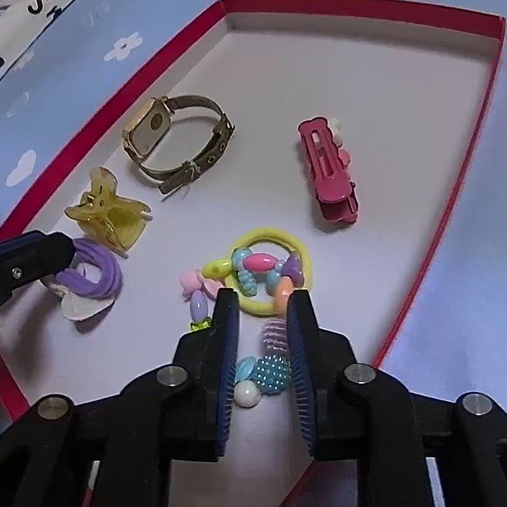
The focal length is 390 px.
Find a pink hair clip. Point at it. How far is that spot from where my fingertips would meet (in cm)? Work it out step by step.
Where the fingertips would meet: pixel (257, 307), depth ≈ 12.9 cm
Pink hair clip: pixel (330, 170), depth ≈ 16.3 cm
Forward = object depth - fingertip depth = 16.3 - 12.9 = 3.4 cm
Right of the fingertips ≈ 3.1 cm
Down from the fingertips ≈ -4.9 cm
Distance = sqrt(forward^2 + right^2 + down^2) = sqrt(3.4^2 + 3.1^2 + (-4.9)^2) = 6.7 cm
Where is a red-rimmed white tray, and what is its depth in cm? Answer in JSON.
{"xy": [415, 187], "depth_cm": 15.6}
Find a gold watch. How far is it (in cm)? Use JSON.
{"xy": [176, 138], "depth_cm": 23.2}
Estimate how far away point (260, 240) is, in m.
0.166
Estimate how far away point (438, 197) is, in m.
0.149
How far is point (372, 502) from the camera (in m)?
0.044
